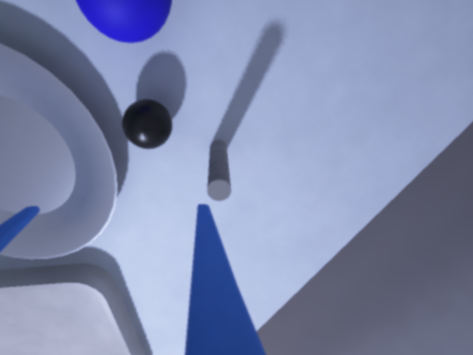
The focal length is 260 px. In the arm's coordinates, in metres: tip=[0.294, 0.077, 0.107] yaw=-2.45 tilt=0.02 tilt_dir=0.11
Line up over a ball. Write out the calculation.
Ball: at (147, 124)
Spot straight below the gripper: (164, 129)
Offset right in the picture ≈ -0.013 m
Offset up in the picture ≈ 0.007 m
Picture right, in the arm's axes = (cos(yaw), sin(yaw)) = (cos(-2.45), sin(-2.45)) = (-0.770, -0.638)
Picture up, in the arm's axes = (-sin(yaw), cos(yaw)) = (0.638, -0.770)
Move = offset right × picture right + offset up × picture up = -0.013 × (-0.770, -0.638) + 0.007 × (0.638, -0.770) = (0.014, 0.003) m
Target = tip + move = (0.294, 0.077) + (0.014, 0.003) = (0.308, 0.080) m
Distance to move = √(0.014² + 0.003²) = 0.014 m
Lined up before moving (within 0.02 m)? 0.014 < 0.02, so yes
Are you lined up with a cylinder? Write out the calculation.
Cylinder: at (219, 171)
Spot straight below the gripper: (164, 129)
Offset right in the picture ≈ 0.047 m
Offset up in the picture ≈ -0.022 m
Picture right, in the arm's axes = (cos(yaw), sin(yaw)) = (cos(-2.45), sin(-2.45)) = (-0.770, -0.638)
Picture up, in the arm's axes = (-sin(yaw), cos(yaw)) = (0.638, -0.770)
Move = offset right × picture right + offset up × picture up = 0.047 × (-0.770, -0.638) + (-0.022) × (0.638, -0.770) = (-0.050, -0.013) m
Target = tip + move = (0.294, 0.077) + (-0.050, -0.013) = (0.244, 0.064) m
Distance to move = √((-0.050)² + (-0.013)²) = 0.052 m
Lined up (within 0.02 m)? 0.052 ≥ 0.02, so no
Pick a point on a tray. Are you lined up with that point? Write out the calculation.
Tray: at (41, 334)
Spot straight below the gripper: (164, 129)
Offset right in the picture ≈ -0.235 m
Offset up in the picture ≈ -0.340 m
Picture right, in the arm's axes = (cos(yaw), sin(yaw)) = (cos(-2.45), sin(-2.45)) = (-0.770, -0.638)
Picture up, in the arm's axes = (-sin(yaw), cos(yaw)) = (0.638, -0.770)
Move = offset right × picture right + offset up × picture up = -0.235 × (-0.770, -0.638) + (-0.340) × (0.638, -0.770) = (-0.036, 0.412) m
Target = tip + move = (0.294, 0.077) + (-0.036, 0.412) = (0.258, 0.489) m
Distance to move = √((-0.036)² + 0.412²) = 0.414 m
Lined up (within 0.02 m)? 0.414 ≥ 0.02, so no
